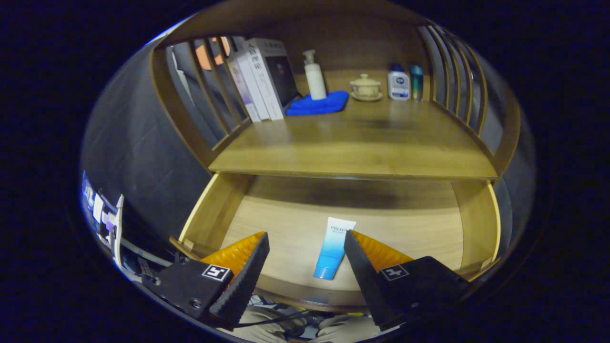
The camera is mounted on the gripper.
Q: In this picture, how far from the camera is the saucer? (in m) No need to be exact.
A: 0.34
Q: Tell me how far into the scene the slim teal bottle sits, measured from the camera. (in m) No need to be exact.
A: 0.27
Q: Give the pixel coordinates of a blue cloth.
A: column 318, row 104
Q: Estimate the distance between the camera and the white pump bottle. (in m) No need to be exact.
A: 0.33
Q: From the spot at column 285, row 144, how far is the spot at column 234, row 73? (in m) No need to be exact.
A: 0.26
